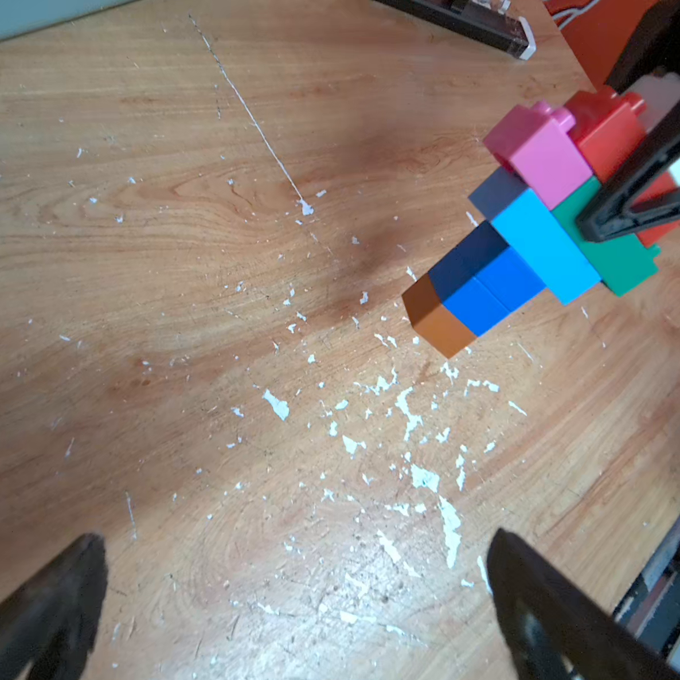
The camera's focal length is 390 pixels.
[request] teleop check: sideways distance from claw to the blue block at pixel (510, 204)? (Unit: cm) Count left as positive.
[reply] -9.3
[request] The pink block at pixel (528, 141) - right of the hand or not? True or false?
[reply] true
[request] Measured only along the gripper's pointing direction, how far away from the fingertips is the pink block at pixel (528, 141)? (Unit: cm)
[reply] 10.3
[request] Please estimate how far the blue block at pixel (510, 204) lies ahead of the gripper tips along its pointing axis. (Unit: cm)
[reply] 10.8
[request] To center the gripper's aim on the blue block at pixel (510, 204), which vertical direction in the camera picture?
[reply] up
